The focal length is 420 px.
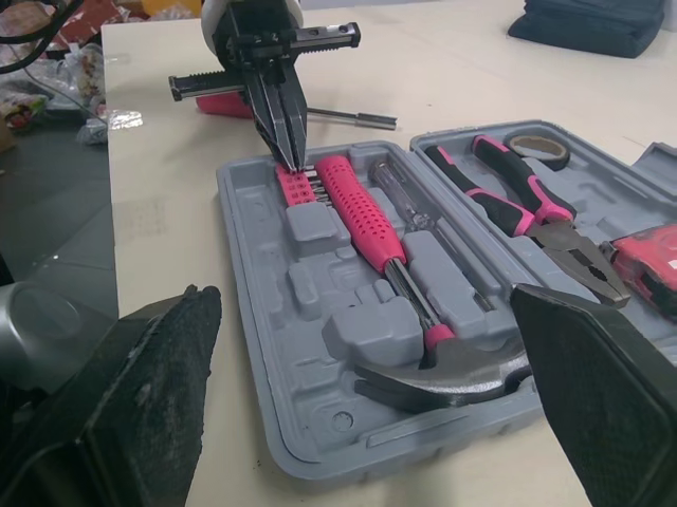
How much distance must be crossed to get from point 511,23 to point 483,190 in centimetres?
54.5

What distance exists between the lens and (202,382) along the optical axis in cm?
8.6

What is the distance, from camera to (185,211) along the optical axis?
247mm

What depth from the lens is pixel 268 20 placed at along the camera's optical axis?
246 mm

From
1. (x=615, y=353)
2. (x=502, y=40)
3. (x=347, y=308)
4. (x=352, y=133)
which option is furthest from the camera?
(x=502, y=40)

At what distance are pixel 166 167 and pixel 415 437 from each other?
0.238m

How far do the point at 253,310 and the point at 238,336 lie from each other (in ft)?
0.075

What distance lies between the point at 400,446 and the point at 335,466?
0.067 feet

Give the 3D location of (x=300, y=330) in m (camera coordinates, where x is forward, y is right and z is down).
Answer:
(0.168, -0.016, 0.029)

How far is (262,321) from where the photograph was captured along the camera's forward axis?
0.543 ft

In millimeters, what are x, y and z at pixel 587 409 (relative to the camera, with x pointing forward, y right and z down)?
(71, 42, 26)

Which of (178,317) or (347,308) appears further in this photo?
(347,308)

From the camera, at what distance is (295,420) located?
0.137m

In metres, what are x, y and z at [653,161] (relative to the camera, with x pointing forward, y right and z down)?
(0.256, 0.191, -0.059)

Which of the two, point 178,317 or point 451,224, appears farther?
point 451,224

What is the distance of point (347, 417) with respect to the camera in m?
0.142

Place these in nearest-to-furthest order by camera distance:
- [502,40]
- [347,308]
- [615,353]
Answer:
1. [615,353]
2. [347,308]
3. [502,40]

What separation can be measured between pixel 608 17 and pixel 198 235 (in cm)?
59.8

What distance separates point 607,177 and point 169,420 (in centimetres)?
28.1

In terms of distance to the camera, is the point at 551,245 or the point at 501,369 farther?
the point at 551,245

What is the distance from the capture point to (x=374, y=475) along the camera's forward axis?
0.142 m

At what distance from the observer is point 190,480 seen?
0.076 m

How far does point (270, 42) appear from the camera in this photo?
24.4 cm
